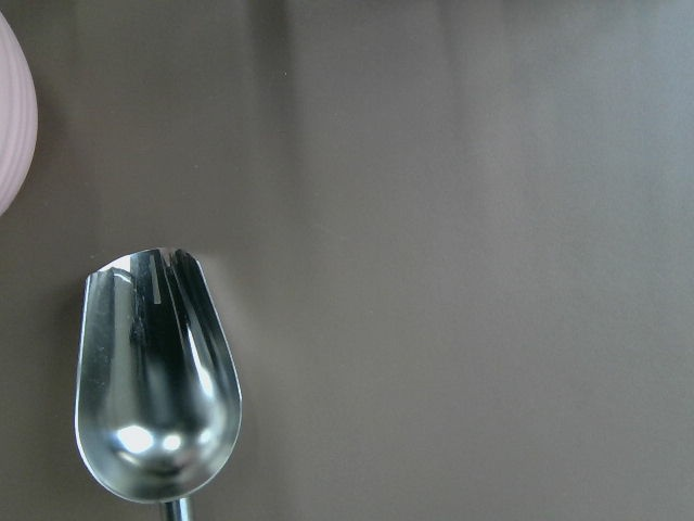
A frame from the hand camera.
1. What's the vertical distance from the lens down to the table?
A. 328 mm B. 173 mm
A. 328 mm
